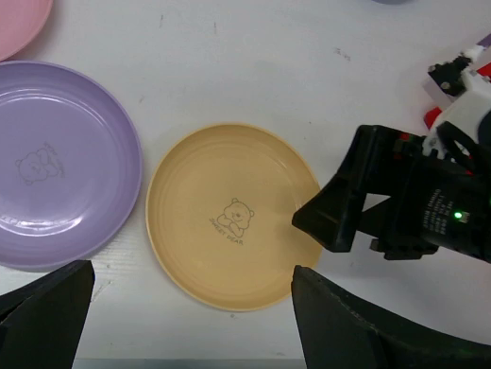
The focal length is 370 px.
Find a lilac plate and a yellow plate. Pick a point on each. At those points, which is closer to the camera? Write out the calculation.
Lilac plate: pixel (27, 155), depth ≈ 35.8 cm
Yellow plate: pixel (227, 191), depth ≈ 40.7 cm
Depths: 35.8 < 40.7
Closer to the camera: lilac plate
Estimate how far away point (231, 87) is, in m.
0.43
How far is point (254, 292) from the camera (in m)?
0.40
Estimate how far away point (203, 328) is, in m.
0.38
